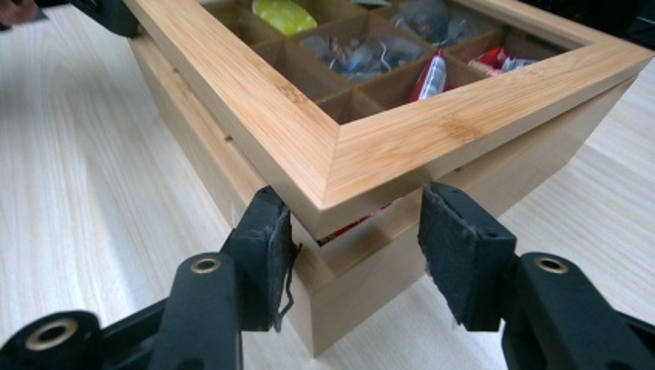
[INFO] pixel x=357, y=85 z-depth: 0.176 meters
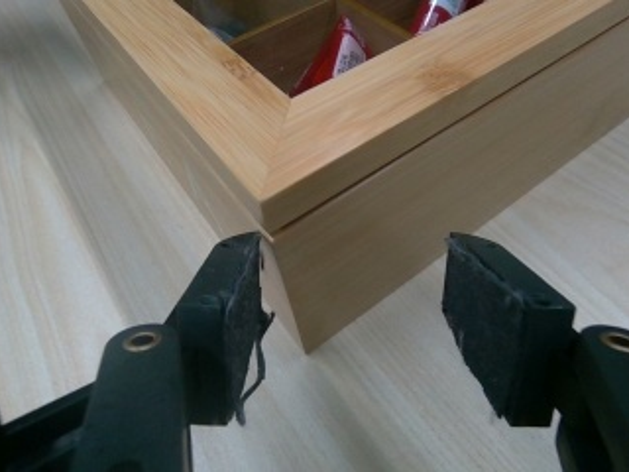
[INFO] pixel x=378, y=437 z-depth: 0.139 meters
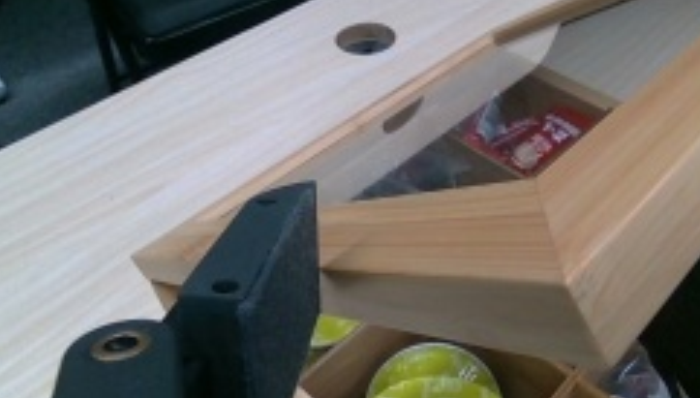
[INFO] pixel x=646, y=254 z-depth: 0.073 meters
